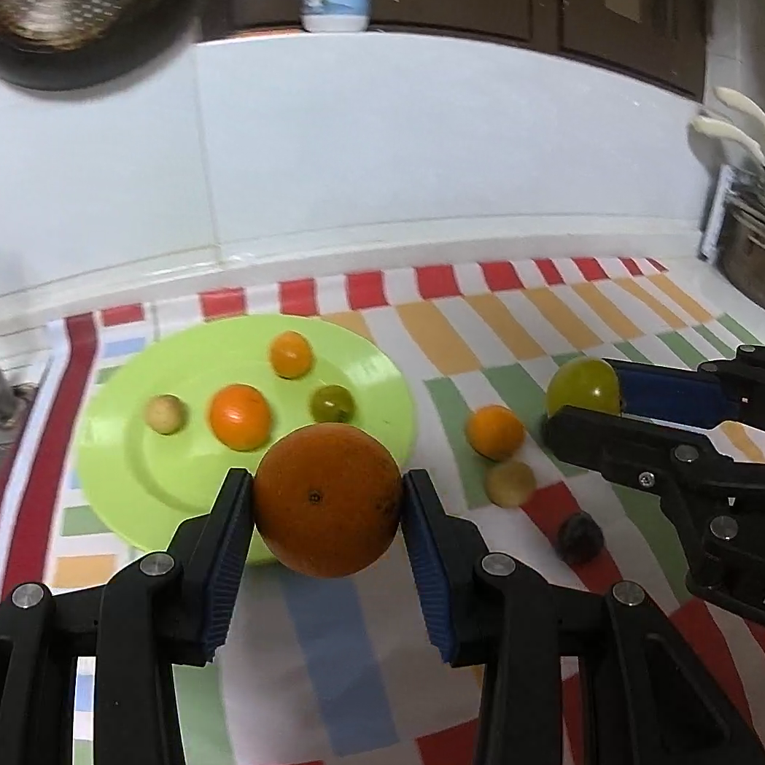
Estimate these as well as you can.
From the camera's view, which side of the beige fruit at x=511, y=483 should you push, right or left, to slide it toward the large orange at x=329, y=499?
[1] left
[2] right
2
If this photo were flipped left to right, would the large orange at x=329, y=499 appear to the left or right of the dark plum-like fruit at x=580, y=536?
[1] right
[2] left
1
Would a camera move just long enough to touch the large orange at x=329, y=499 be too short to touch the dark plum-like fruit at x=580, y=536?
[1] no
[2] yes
2
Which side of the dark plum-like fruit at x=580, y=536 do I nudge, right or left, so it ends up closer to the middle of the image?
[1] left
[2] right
2
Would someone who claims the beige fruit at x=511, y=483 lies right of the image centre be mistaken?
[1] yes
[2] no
2
